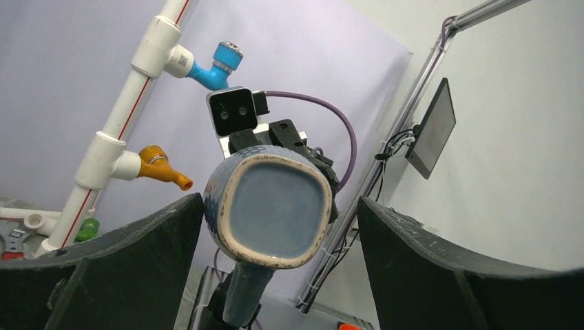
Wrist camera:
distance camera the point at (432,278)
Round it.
roughly 0.07 metres
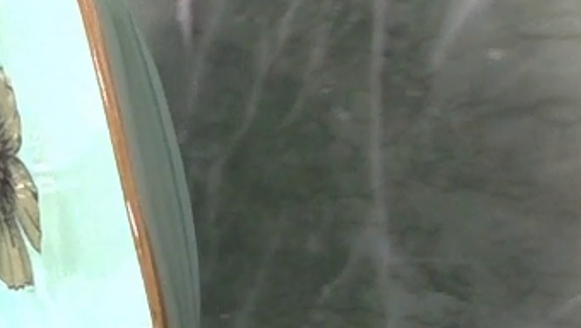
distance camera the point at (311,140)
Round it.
roughly 0.21 metres
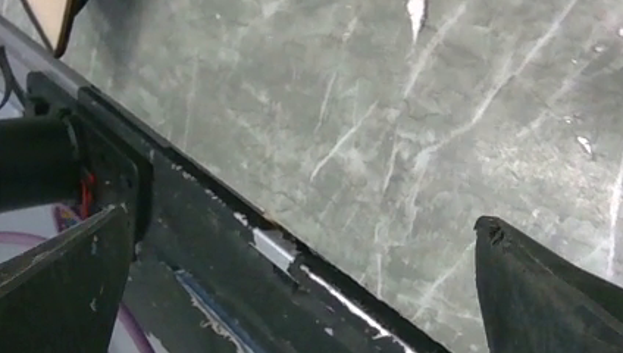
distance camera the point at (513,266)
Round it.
roughly 0.12 metres
